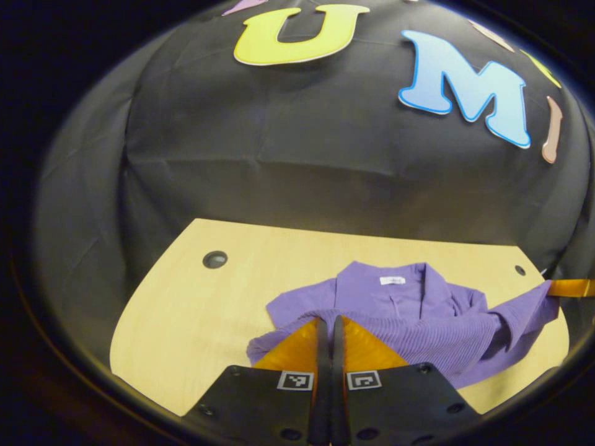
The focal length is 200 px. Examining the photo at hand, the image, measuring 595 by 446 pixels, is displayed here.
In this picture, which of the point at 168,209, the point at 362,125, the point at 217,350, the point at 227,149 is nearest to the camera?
the point at 217,350

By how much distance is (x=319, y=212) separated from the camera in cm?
48.3

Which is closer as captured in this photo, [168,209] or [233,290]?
[233,290]

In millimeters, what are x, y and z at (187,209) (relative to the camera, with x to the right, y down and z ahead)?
(-369, -51, 587)

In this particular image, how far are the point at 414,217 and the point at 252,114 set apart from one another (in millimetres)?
480

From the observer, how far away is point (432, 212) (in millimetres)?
407

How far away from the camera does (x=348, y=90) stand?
11.32 inches

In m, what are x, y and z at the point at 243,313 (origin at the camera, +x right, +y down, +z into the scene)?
(-0.097, 0.172, 0.297)

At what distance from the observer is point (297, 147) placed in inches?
15.58

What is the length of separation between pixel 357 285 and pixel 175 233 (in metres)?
0.713

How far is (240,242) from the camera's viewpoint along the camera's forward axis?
473 millimetres

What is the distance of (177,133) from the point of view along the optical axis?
433 millimetres

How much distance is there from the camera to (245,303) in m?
0.316

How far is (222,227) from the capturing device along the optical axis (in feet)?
1.733

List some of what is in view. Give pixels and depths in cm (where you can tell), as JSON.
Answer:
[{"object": "light wooden table", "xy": [193, 310], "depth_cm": 29.2}, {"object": "purple ribbed shirt", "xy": [416, 322]}]

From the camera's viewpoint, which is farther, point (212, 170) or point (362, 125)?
point (212, 170)

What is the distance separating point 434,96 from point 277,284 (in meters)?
0.520

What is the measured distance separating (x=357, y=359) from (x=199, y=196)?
1.948 ft
